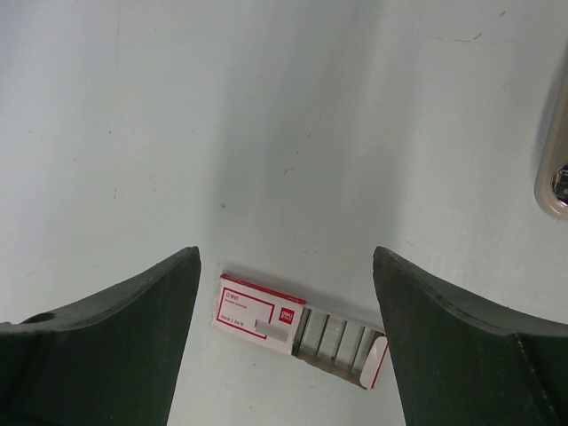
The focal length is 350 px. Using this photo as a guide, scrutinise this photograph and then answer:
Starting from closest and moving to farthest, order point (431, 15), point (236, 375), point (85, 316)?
point (85, 316) < point (431, 15) < point (236, 375)

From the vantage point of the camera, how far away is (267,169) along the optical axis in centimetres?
26.3

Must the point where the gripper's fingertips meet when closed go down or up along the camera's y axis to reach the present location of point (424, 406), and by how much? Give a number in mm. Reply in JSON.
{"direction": "down", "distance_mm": 35}

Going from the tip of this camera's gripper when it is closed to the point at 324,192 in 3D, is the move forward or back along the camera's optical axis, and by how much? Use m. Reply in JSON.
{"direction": "forward", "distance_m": 0.101}

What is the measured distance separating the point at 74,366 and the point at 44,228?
1.061 ft

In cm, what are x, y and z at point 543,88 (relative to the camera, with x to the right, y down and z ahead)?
(15.9, -7.9, 21.3)

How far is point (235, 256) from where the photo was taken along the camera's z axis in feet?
0.88

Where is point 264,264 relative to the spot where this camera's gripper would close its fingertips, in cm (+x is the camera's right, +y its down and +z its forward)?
(-1.7, 2.0, 11.3)

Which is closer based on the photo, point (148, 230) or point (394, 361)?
point (394, 361)

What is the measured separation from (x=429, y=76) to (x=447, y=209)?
3.54 inches

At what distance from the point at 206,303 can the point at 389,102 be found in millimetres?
203

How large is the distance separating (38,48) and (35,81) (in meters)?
0.03

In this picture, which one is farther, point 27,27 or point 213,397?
point 27,27

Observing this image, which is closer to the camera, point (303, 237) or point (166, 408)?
point (166, 408)

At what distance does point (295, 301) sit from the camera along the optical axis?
0.25 metres

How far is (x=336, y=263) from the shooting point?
247 mm

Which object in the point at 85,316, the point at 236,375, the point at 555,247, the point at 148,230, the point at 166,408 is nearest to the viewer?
the point at 85,316

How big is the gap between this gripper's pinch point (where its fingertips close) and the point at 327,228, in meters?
0.10

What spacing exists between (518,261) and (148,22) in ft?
1.11

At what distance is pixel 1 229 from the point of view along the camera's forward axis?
33.9 cm

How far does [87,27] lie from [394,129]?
0.29m

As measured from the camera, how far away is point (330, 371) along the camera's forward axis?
239 millimetres

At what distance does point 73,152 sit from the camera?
12.43 inches

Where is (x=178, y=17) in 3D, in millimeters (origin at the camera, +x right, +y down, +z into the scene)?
(-92, -166, 288)

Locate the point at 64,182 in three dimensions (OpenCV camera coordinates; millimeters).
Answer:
(-207, -31, 318)

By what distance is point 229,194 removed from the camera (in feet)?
0.89

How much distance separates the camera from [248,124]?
268mm
